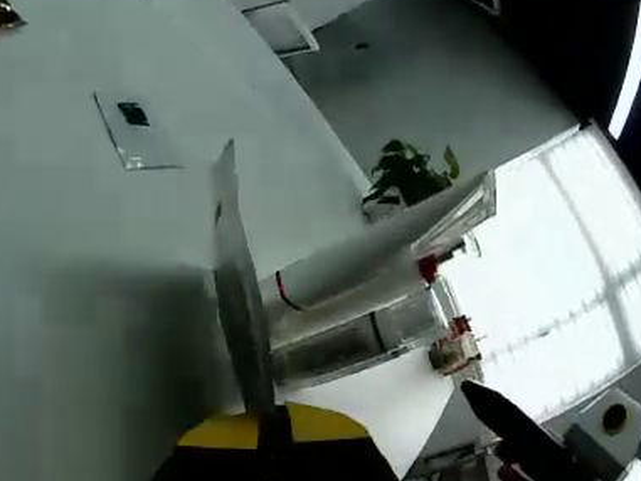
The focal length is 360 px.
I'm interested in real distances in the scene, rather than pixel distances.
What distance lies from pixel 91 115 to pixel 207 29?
0.42 m

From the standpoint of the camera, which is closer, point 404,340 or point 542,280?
point 404,340

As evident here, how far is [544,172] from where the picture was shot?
232.0 centimetres

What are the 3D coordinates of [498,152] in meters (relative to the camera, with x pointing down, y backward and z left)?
(-0.675, -2.473, -1.415)

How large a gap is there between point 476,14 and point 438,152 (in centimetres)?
173.8

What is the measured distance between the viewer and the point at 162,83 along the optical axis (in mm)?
277

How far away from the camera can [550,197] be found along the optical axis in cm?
225.4

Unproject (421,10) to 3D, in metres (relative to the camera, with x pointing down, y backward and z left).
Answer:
(-2.380, -3.071, -1.158)

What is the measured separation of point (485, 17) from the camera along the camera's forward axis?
9.107 ft

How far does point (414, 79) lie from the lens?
2.89 meters

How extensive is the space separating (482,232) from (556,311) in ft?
2.64

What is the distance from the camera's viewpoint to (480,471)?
176.2 cm

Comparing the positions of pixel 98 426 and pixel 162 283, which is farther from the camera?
pixel 162 283

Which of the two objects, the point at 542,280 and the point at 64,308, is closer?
the point at 64,308

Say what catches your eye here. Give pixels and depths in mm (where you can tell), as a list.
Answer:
- potted plant (409, 174): 1012 mm
- flat green-and-black pouch (238, 281)

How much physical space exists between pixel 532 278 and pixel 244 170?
2.44 m

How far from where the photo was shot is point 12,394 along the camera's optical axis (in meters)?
0.08

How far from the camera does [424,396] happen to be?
77.4 cm
